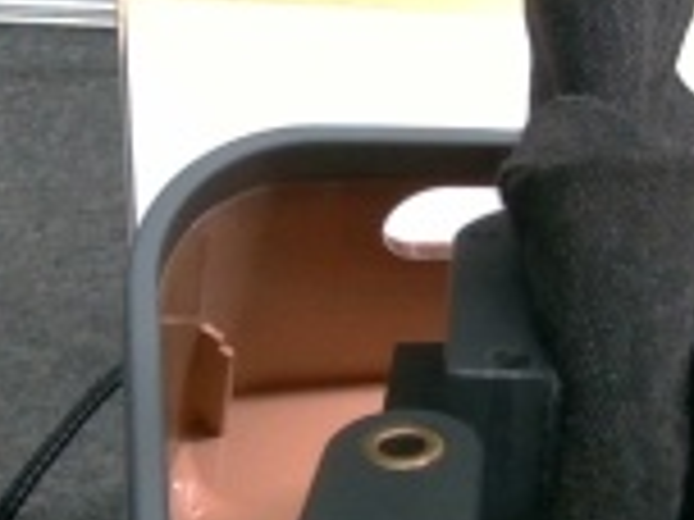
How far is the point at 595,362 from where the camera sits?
0.261 feet

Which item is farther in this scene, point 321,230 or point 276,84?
point 276,84

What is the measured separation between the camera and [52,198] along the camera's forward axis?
1.045 m

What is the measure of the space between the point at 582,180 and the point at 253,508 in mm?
180

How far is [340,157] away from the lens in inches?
7.92

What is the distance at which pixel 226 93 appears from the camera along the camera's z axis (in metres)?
0.323

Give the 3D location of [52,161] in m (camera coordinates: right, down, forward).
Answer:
(-0.297, -0.102, 1.070)

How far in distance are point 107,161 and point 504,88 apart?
2.602 ft

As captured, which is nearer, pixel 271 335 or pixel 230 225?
pixel 230 225

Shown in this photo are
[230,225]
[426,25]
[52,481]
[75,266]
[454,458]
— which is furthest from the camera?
[75,266]

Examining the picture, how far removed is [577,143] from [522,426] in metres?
0.026

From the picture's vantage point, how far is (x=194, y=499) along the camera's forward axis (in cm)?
24.4

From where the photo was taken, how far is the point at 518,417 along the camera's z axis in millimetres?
78

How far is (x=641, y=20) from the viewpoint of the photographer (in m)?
0.099

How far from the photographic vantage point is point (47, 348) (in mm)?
947

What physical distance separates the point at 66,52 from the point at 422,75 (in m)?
0.902

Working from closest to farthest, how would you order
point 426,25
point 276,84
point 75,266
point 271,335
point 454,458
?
point 454,458, point 271,335, point 276,84, point 426,25, point 75,266

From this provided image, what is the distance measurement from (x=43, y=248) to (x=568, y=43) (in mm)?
956

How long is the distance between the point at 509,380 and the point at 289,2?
327mm

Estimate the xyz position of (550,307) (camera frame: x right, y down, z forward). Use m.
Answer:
(0.018, 0.004, 0.084)

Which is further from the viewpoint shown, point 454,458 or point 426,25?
point 426,25

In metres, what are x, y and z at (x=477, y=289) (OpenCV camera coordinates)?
(0.012, 0.003, 0.091)

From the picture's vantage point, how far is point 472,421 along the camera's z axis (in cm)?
7.9
